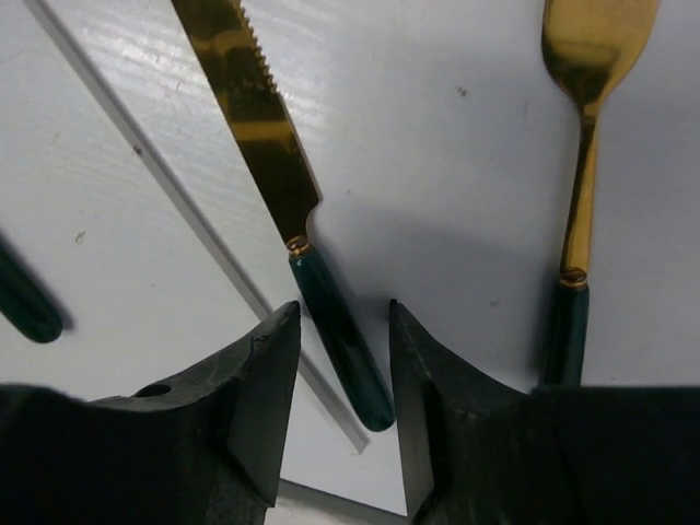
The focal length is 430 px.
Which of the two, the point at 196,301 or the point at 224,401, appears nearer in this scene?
the point at 224,401

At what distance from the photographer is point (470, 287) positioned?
140mm

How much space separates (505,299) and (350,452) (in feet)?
0.347

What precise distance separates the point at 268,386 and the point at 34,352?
155 millimetres

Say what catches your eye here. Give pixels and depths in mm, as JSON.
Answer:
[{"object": "thin white stick", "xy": [186, 219], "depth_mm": 142}, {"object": "gold-bladed knife", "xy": [257, 142], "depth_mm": 125}, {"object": "gold-headed utensil", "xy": [585, 164], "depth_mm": 113}]

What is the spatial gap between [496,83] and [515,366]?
98 millimetres

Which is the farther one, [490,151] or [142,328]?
[142,328]

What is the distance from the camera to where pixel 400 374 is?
4.25 inches

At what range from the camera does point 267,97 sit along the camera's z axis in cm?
11.8

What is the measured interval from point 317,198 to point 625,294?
3.96 inches

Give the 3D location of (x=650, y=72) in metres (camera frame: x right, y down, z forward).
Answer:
(0.070, -0.045, 0.102)

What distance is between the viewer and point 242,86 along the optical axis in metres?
0.117

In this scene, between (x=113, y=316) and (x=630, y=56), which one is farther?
(x=113, y=316)

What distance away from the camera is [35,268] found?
16.3 cm

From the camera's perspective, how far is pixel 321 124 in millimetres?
120

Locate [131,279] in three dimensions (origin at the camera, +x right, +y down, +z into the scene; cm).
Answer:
(-8.5, 0.7, 15.9)

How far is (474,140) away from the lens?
0.381 feet

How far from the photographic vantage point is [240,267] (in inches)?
5.88
